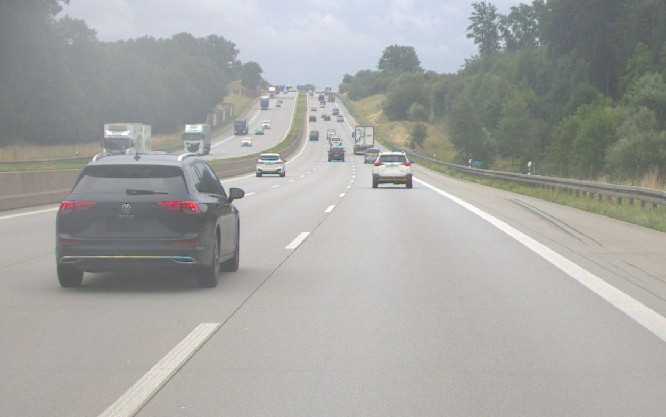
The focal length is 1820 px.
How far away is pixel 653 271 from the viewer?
76.4 ft

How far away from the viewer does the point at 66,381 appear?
12077 millimetres

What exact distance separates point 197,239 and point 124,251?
707 millimetres

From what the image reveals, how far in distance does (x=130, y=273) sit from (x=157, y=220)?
0.55m

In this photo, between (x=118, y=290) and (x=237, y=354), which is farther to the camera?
(x=118, y=290)

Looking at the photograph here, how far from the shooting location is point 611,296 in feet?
63.0

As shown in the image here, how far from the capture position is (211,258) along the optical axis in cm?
1798

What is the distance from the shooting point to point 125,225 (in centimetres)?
1714

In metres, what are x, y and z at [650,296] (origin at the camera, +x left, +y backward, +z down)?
(-3.34, -19.14, 0.92)

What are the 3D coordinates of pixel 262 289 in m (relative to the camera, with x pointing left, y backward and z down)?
(0.76, -19.75, 0.87)

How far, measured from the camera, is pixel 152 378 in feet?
39.8

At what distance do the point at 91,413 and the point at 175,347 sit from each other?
3.46m

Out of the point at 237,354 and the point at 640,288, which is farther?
the point at 640,288

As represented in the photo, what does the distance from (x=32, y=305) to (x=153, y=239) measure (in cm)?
135

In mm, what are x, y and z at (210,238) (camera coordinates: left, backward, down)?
(1196, -17872, 294)

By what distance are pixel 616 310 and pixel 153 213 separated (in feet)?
14.8

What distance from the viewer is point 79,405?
1093cm

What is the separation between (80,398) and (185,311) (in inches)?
229

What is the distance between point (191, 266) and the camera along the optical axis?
17101 millimetres

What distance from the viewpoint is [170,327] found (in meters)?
15.7
